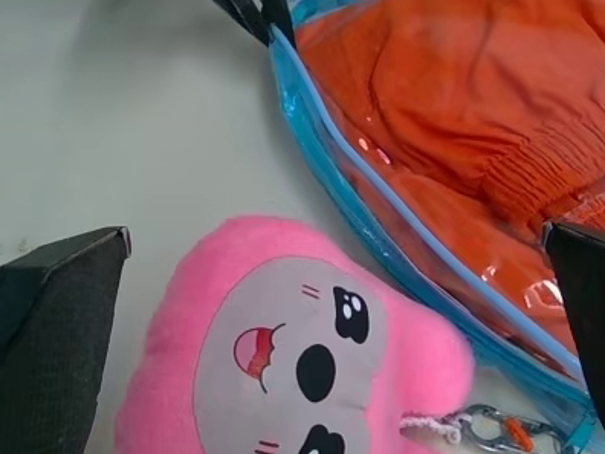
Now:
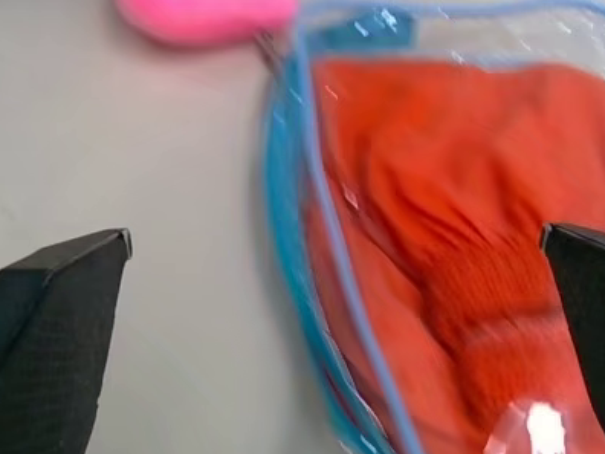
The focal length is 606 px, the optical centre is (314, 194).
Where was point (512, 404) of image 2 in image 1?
out of view
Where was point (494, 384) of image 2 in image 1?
hidden
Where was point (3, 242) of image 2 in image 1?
hidden
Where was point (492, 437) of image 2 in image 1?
out of view
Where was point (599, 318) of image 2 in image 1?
on the gripper
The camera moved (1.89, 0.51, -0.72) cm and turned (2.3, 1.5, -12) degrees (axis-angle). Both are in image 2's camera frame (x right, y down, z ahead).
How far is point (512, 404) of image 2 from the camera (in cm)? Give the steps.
In image 1: out of view, so can't triangulate
Depth ≈ 19.3 cm
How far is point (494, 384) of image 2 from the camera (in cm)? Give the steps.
In image 1: hidden, so can't triangulate
Depth ≈ 19.5 cm
